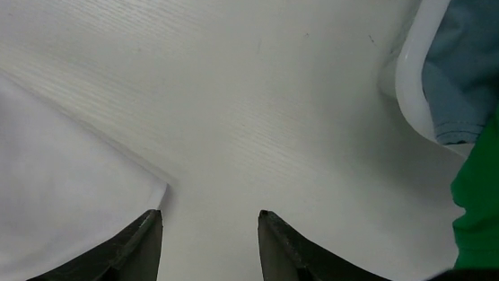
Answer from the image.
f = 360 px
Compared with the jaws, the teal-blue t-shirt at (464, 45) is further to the right in the image.
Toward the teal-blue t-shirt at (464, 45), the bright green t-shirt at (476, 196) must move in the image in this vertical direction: up.
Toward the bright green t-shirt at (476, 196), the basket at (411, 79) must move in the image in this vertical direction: down.
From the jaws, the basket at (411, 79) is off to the right as seen in the photo.
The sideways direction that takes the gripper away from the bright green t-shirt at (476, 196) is left.
